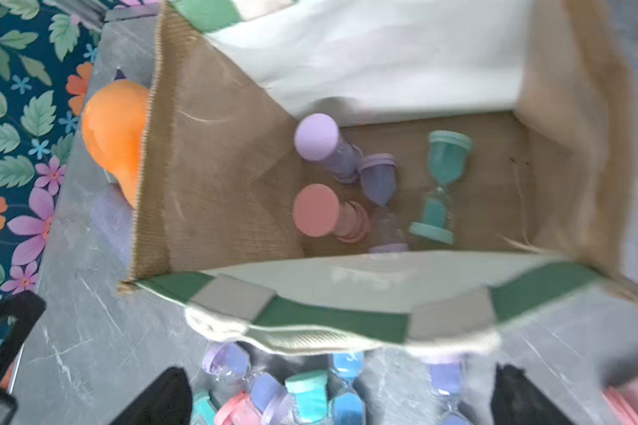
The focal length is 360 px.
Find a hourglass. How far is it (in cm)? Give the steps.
Pixel: (449, 144)
Edge pixels: (430, 238), (453, 132)
Size in pixels = sqrt((453 - 430)^2 + (238 - 132)^2) = 108 px
Physical size ≈ 10.0 cm
Depth = focal length * physical size / size in pixels = 360 * 10.0 / 108 = 33.3 cm
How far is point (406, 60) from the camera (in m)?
0.30
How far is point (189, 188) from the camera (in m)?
0.25
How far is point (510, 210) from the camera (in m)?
0.35
